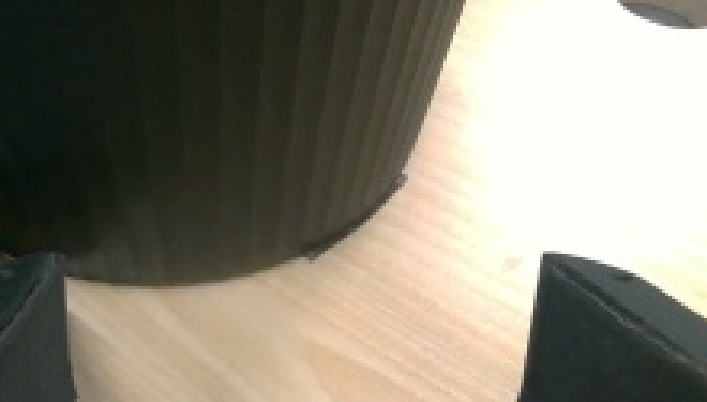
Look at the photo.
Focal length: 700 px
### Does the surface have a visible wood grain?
Yes, streaks of wood grain can be seen on it.

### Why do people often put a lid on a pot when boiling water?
A lid traps heat and steam, so the water boils faster.

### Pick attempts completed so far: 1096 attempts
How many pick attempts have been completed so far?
1096 pick attempts have been completed so far.

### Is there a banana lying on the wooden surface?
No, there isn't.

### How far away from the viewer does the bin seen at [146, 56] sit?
15 centimetres.

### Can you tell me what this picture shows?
It shows a close view of a large dark ribbed container on a light wood-grain surface, with two dark gripper fingers at the lower corners and a bright glare on the right.

